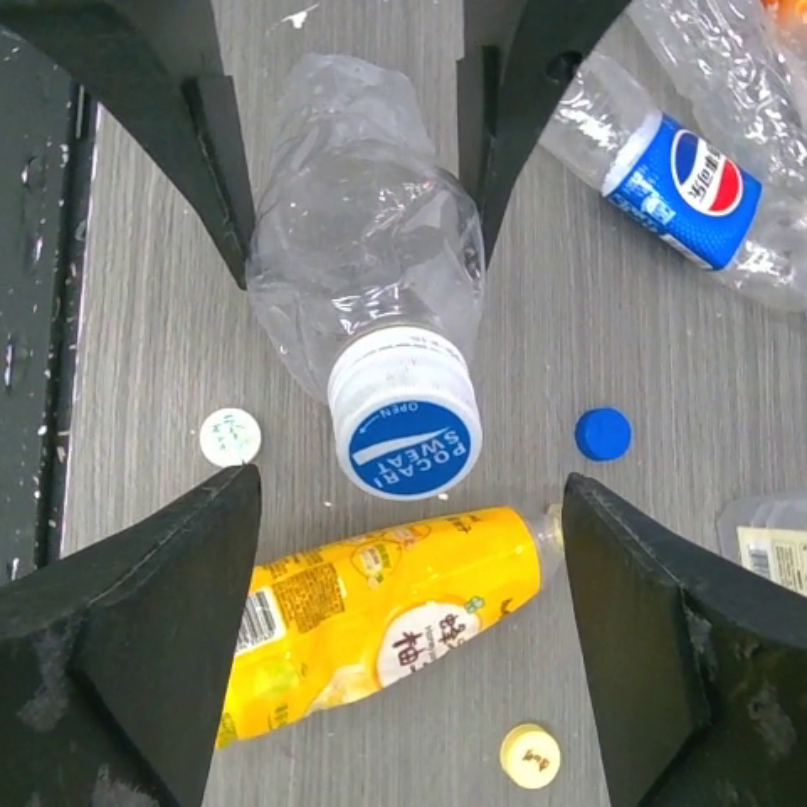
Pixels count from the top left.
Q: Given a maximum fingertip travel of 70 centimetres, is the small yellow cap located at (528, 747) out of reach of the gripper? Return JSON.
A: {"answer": false}
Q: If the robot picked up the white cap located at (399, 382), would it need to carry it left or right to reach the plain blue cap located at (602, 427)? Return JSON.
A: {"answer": "right"}
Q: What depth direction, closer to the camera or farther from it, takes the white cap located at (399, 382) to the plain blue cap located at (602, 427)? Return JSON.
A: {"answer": "farther"}
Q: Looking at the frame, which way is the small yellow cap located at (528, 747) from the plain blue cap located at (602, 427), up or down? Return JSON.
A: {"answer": "down"}
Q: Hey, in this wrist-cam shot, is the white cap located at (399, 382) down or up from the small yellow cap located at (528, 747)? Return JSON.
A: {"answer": "up"}
